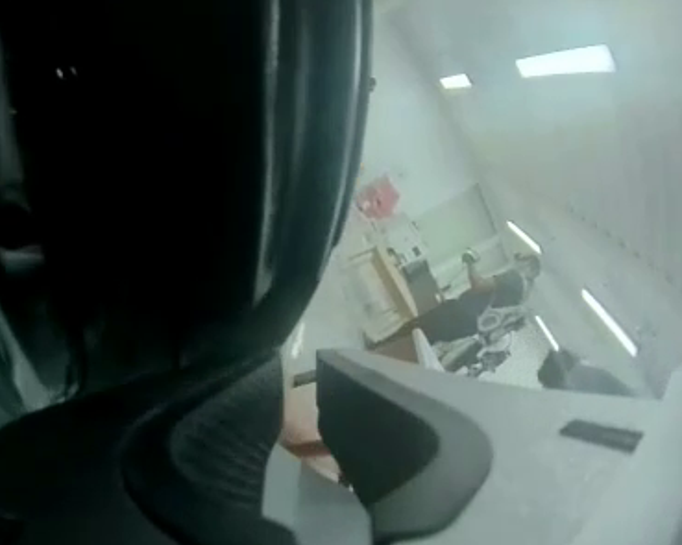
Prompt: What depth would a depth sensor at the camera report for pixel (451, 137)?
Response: 5.38 m

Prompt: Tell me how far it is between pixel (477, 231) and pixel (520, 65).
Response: 5.11 m

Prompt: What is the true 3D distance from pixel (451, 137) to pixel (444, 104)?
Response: 0.73 m

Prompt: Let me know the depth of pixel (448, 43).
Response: 3.49 m

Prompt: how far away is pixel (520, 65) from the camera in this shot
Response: 1.99 m

